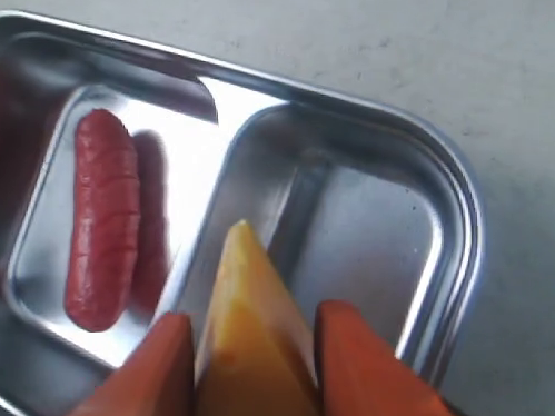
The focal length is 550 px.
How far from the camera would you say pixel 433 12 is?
214mm

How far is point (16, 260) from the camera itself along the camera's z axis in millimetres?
273

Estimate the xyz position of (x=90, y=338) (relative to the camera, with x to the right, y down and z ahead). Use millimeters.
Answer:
(-88, 61, 256)

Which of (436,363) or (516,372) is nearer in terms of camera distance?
(436,363)

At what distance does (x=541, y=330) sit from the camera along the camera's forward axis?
0.191 metres

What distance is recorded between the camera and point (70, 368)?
247 millimetres

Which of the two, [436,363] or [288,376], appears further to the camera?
[436,363]

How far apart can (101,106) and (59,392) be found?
0.132m

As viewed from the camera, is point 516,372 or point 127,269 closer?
point 516,372

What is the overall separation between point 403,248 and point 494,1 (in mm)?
97

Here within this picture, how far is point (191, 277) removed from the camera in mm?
193

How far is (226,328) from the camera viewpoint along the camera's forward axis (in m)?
0.101

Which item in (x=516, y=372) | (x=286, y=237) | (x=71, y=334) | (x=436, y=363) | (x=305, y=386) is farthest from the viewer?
(x=71, y=334)

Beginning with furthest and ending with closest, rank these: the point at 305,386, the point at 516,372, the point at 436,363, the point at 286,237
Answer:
the point at 286,237
the point at 516,372
the point at 436,363
the point at 305,386

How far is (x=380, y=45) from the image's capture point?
0.722 ft

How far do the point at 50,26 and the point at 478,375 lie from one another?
0.660 feet

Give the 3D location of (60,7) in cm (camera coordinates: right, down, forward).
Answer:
(-11.3, -10.5, 28.2)

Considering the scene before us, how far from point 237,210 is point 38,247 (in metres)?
0.125

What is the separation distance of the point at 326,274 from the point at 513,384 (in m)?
0.074

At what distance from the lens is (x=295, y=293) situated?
0.733ft

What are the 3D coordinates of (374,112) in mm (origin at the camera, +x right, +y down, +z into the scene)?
(28, -27, 159)

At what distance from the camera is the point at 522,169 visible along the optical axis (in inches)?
7.78
